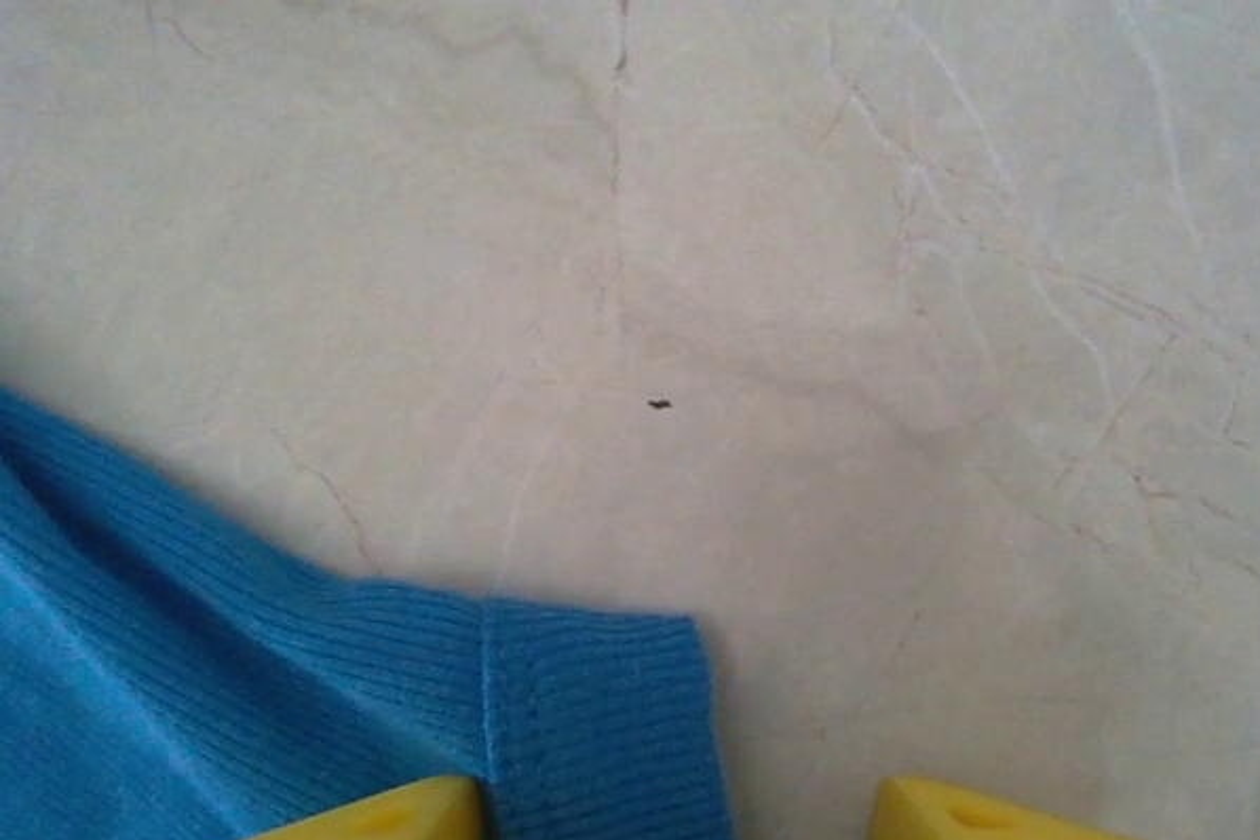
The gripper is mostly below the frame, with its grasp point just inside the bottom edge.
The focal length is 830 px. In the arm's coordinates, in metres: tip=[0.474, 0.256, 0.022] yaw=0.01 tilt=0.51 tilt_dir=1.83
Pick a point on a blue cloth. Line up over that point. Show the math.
Blue cloth: at (592, 739)
Going straight down, the gripper lands at: (678, 822)
Gap right in the image ≈ -0.010 m
Gap up in the image ≈ 0.009 m
Image right, in the arm's axes = (cos(yaw), sin(yaw)) = (cos(0.01), sin(0.01)) = (1.000, 0.010)
Image up, in the arm's axes = (-sin(yaw), cos(yaw)) = (-0.010, 1.000)
Move = gap right × image right + gap up × image up = -0.010 × (1.000, 0.010) + 0.009 × (-0.010, 1.000) = (-0.010, 0.009) m
Target = tip + move = (0.474, 0.256) + (-0.010, 0.009) = (0.464, 0.265) m
Length of the move = √((-0.010)² + 0.009²) = 0.013 m
Lined up before moving (within 0.02 m)? 0.013 < 0.02, so yes
